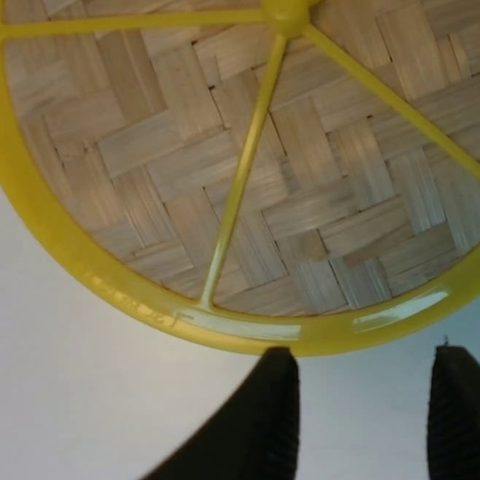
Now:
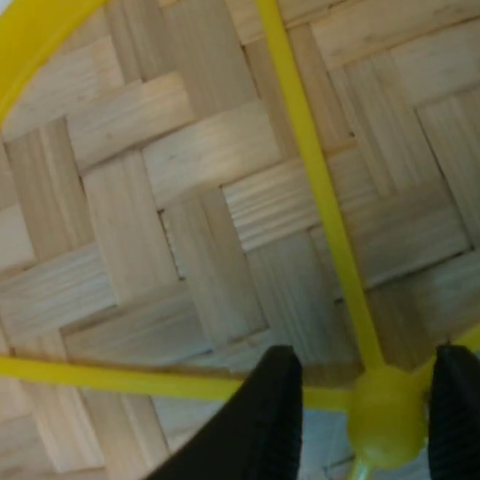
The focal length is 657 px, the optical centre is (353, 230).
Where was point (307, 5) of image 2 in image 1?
out of view
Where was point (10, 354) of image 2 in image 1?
[48, 17]
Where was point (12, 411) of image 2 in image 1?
[47, 54]
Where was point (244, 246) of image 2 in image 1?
out of view
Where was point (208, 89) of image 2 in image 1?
out of view
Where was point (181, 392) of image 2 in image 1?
[159, 24]
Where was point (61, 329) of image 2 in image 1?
out of view
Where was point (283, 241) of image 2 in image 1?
out of view
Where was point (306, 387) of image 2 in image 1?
[237, 17]
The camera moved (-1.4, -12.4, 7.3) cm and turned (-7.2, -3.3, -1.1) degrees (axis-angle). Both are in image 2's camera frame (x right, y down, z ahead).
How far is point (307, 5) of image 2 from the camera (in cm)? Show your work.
Same point in image 1: out of view, so can't triangulate
Depth ~ 13.2 cm
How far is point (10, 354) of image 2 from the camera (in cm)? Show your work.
Same point in image 1: (48, 17)
Lens distortion: small
With the camera's turn undone = (48, 17) rotated by (7.2, 3.3, 1.1) degrees = (84, -78)
Disparity in y = -78 - 354 = -432 px
Pixels from centre = -78 - 230 = -308 px
Depth = (focal length * move down - pixels from centre * move ahead) / disparity = (657 * (-12.4) - (-308) * 7.3) / (-432) = (-8146.8 - (-2248.4)) / (-432) = -5898.4 / (-432) = 13.7 cm
